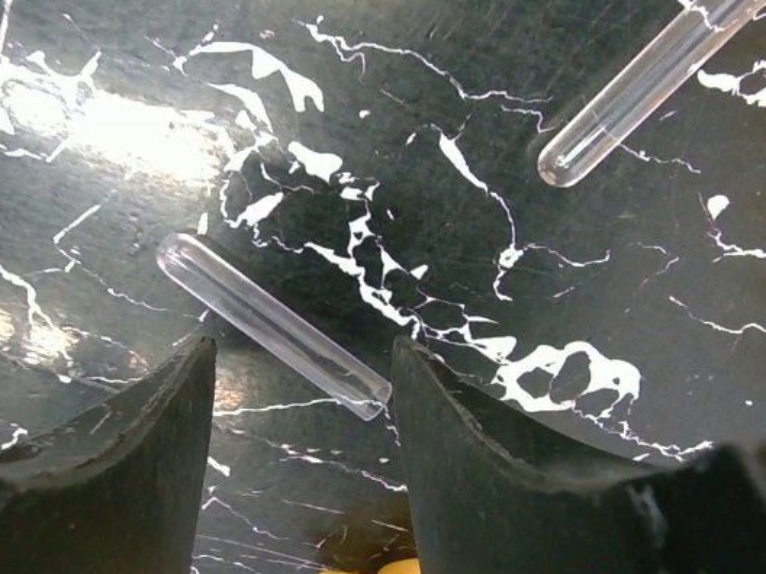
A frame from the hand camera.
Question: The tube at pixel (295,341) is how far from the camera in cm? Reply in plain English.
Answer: The tube at pixel (295,341) sits 16.7 cm from the camera.

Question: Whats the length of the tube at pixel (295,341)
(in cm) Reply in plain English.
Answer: Taking its longest dimension, the tube at pixel (295,341) measures about 8.2 cm.

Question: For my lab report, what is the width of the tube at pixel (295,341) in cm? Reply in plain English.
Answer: The real-world width of the tube at pixel (295,341) is close to 1.4 cm.

